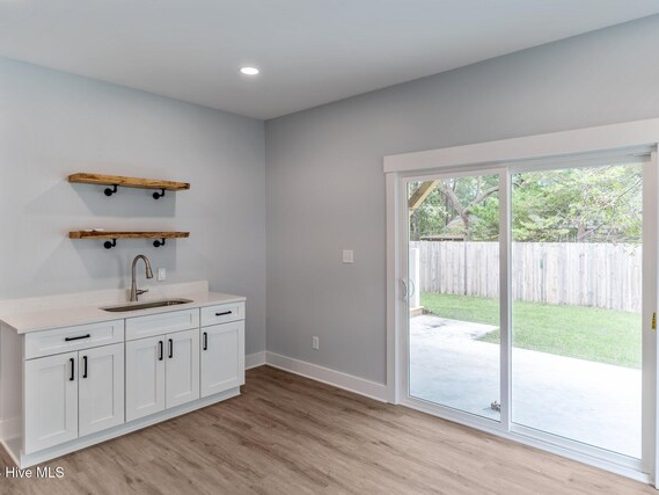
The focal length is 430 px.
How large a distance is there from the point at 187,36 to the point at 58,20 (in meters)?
0.70

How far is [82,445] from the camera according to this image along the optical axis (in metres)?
2.88

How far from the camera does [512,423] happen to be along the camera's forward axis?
10.0 ft

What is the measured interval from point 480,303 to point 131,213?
9.62 ft

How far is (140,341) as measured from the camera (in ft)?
10.2

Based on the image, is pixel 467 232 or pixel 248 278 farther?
pixel 248 278

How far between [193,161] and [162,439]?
7.97 feet

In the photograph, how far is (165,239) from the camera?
388cm

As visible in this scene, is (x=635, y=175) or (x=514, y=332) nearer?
(x=635, y=175)

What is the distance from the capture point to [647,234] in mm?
2528

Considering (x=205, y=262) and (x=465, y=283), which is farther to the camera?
(x=205, y=262)

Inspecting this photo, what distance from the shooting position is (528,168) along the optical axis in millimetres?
2971

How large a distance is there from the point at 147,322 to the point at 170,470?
1.02 m

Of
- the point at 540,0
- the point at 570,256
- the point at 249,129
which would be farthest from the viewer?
the point at 249,129

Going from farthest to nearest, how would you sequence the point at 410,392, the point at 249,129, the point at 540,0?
the point at 249,129
the point at 410,392
the point at 540,0

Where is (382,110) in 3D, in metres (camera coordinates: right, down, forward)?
(0.45, -1.16, 3.67)

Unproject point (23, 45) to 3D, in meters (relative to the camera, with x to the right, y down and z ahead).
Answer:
(-1.99, -1.31, 2.80)

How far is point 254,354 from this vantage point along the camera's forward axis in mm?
4639

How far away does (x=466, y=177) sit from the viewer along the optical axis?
3.27 meters

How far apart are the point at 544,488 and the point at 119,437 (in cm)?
275

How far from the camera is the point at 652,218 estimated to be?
98.4 inches

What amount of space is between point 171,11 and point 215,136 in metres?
1.93

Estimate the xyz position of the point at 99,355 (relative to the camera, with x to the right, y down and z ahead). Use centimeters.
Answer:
(-154, 72, 288)
